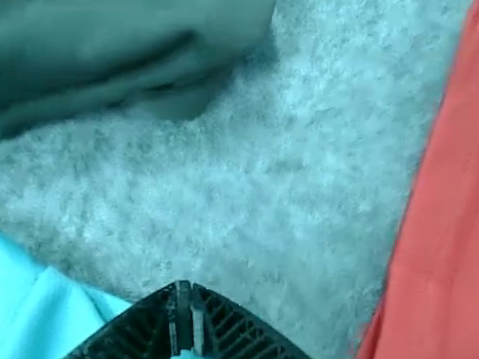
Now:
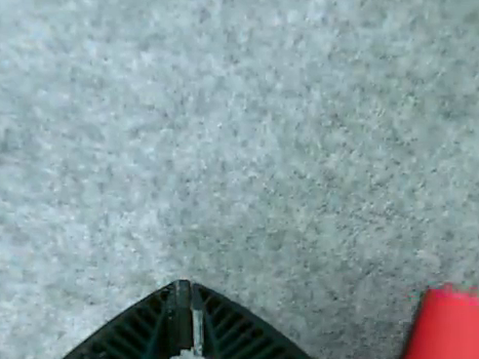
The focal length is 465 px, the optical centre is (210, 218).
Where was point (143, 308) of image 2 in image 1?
on the gripper
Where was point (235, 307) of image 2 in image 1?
on the gripper
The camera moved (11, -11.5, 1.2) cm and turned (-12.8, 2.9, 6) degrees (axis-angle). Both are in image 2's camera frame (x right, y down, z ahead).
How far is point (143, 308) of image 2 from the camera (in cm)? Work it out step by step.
In image 1: it moves with the camera, so can't triangulate
Depth by eye ≈ 11.3 cm
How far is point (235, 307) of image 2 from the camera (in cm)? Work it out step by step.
In image 1: it moves with the camera, so can't triangulate
Depth by eye ≈ 11.3 cm
